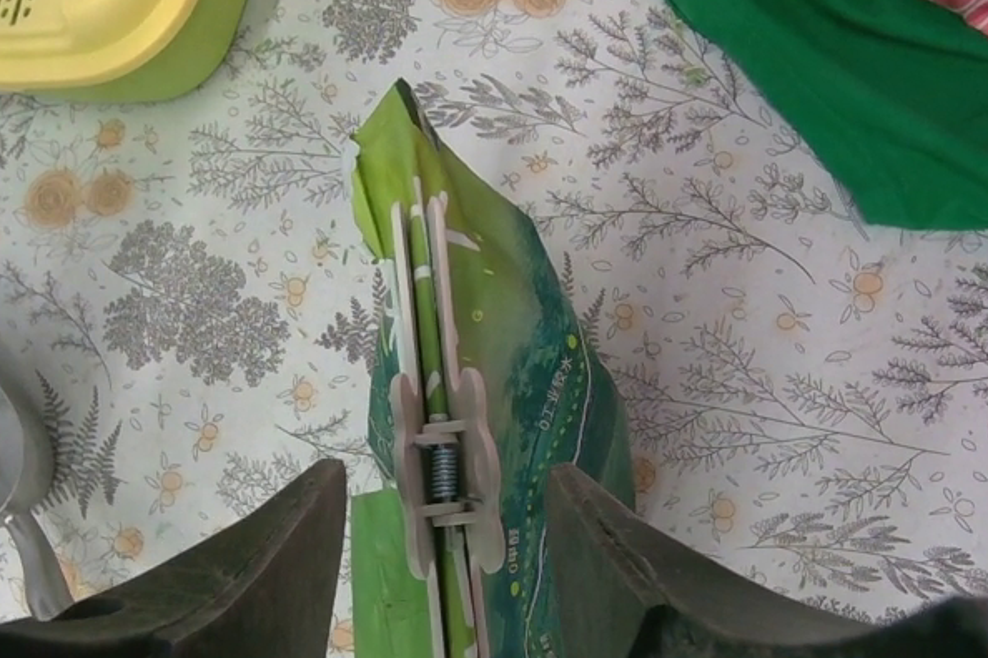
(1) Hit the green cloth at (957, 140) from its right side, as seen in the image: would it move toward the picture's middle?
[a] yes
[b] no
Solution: [a] yes
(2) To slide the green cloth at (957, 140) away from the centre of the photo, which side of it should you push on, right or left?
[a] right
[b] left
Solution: [b] left
